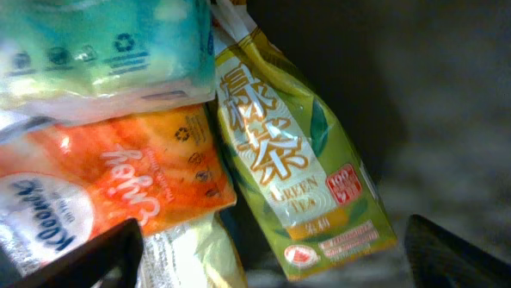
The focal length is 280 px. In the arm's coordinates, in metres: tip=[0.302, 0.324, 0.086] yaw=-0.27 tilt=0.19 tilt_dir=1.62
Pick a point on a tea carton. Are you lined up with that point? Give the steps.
Tea carton: at (296, 176)
Spot straight below the gripper: (277, 200)
Offset right in the image: about 0.007 m
Offset up in the image: about 0.011 m
Image right, in the arm's axes = (cos(yaw), sin(yaw)) = (cos(-0.27), sin(-0.27)) = (0.964, -0.267)
Image up, in the arm's axes = (-sin(yaw), cos(yaw)) = (0.267, 0.964)
Move = offset right * image right + offset up * image up = 0.007 * (0.964, -0.267) + 0.011 * (0.267, 0.964) = (0.010, 0.009) m
Target = tip + move = (0.302, 0.324) + (0.010, 0.009) = (0.312, 0.333) m
Length of the move = sqrt(0.010^2 + 0.009^2) = 0.013 m
Lined up (within 0.02 m)? 0.013 < 0.02, so yes
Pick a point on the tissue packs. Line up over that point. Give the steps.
Tissue packs: at (112, 180)
Spot straight below the gripper: (277, 200)
Offset right in the image: about -0.070 m
Offset up in the image: about 0.008 m
Image right, in the arm's axes = (cos(yaw), sin(yaw)) = (cos(-0.27), sin(-0.27)) = (0.964, -0.267)
Image up, in the arm's axes = (-sin(yaw), cos(yaw)) = (0.267, 0.964)
Move = offset right * image right + offset up * image up = -0.070 * (0.964, -0.267) + 0.008 * (0.267, 0.964) = (-0.065, 0.026) m
Target = tip + move = (0.302, 0.324) + (-0.065, 0.026) = (0.237, 0.350) m
Length of the move = sqrt((-0.065)^2 + 0.026^2) = 0.070 m
Already lined up (within 0.02 m)? 0.070 >= 0.02, so no
